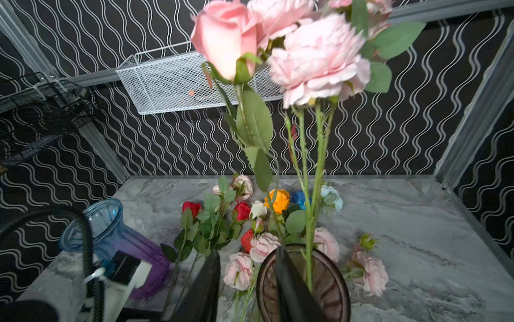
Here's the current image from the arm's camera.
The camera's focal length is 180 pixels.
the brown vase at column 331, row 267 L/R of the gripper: right
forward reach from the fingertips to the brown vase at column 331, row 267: 6.8 cm
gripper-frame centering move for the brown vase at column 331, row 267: right 9.8 cm / down 11.3 cm
